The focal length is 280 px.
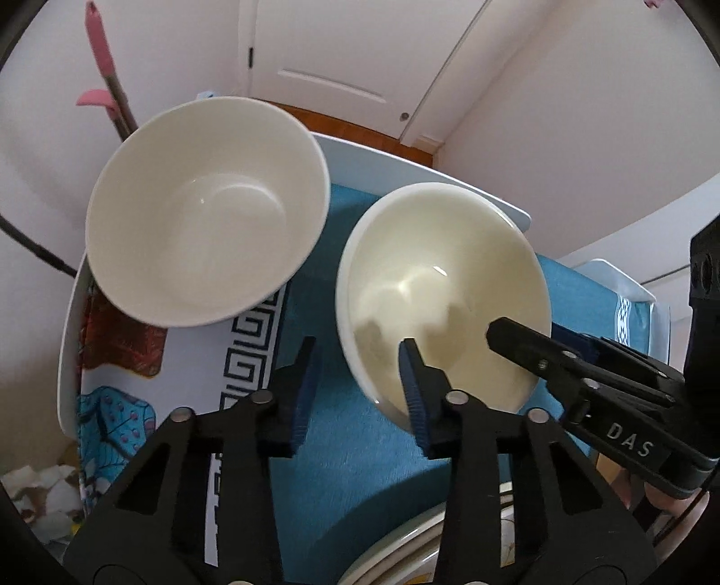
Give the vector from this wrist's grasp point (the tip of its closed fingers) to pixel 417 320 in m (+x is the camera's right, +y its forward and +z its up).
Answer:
(0.035, 0.030, 0.012)

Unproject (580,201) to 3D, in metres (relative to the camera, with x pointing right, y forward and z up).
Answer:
(0.398, 0.363, 0.144)

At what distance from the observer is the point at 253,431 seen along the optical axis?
62 mm

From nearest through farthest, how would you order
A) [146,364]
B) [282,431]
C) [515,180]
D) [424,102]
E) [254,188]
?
[282,431], [146,364], [254,188], [515,180], [424,102]

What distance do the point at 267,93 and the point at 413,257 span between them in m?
1.163

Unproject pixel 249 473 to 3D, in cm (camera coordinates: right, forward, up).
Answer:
(-2.5, 4.9, -4.4)

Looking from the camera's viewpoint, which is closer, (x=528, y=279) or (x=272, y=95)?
(x=528, y=279)

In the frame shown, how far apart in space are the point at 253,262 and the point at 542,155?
0.636 metres

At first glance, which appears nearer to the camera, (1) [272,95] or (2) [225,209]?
(2) [225,209]

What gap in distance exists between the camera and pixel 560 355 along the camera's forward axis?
0.349ft

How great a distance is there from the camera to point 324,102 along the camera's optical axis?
37.62 inches

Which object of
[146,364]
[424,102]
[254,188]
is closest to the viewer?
[146,364]

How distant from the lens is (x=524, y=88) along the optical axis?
53.5 cm

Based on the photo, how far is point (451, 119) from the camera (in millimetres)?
917

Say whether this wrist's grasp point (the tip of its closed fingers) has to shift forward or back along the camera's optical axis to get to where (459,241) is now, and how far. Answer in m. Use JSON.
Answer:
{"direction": "forward", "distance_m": 0.031}

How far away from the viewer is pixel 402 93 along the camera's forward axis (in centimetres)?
85.2

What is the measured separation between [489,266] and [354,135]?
3.566 feet

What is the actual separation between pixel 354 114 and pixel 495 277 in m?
1.091

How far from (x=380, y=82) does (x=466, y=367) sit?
1030 millimetres

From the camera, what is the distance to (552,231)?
431mm

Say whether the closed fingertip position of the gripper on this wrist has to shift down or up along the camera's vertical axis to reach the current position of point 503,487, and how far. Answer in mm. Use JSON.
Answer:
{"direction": "down", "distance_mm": 106}

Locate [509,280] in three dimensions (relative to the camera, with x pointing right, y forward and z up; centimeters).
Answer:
(9.5, 15.7, 0.1)

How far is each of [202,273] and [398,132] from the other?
1.152 m

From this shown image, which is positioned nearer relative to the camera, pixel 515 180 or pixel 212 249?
pixel 212 249

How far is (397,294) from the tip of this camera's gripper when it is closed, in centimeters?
4.7

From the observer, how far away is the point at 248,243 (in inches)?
5.34

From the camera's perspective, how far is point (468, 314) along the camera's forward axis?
0.552 feet
